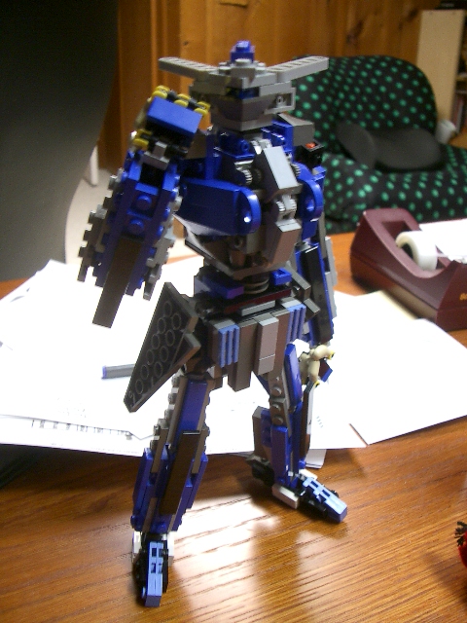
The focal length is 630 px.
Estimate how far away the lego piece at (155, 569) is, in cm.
27.3
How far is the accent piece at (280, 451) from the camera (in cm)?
31.2
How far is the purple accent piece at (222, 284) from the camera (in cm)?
24.9
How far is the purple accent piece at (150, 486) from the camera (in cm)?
28.7
